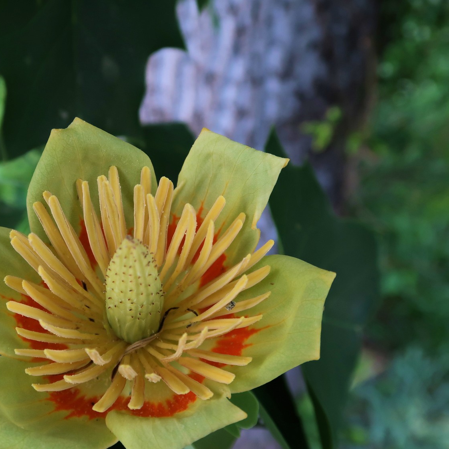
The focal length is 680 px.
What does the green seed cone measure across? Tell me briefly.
Around 1.2 cm, I'd say.
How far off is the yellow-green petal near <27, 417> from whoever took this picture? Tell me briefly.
About 13.0 cm from the camera.
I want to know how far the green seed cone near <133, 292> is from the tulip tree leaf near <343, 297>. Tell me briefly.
About 9.7 cm, straight-line.
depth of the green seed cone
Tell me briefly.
14.5 cm, roughly.
